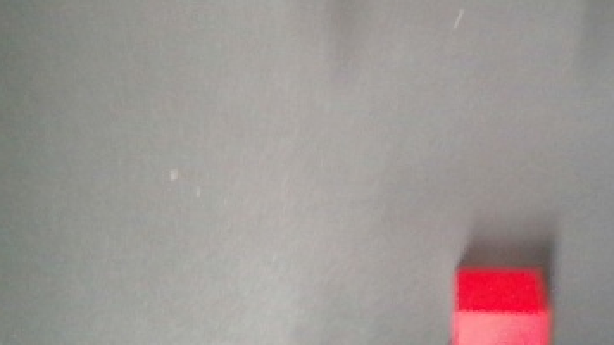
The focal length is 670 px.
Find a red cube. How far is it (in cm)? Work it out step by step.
Position in the image: (501, 309)
Endpoints: (452, 328), (549, 331)
Span in the image = sqrt((549 - 452)^2 + (331 - 328)^2) = 97 px
Physical span: about 3.6 cm
Depth = focal length * physical span / span in the image = 670 * 3.6 / 97 = 24.9 cm
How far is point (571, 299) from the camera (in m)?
0.284
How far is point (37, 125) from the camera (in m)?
0.275
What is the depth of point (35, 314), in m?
0.297
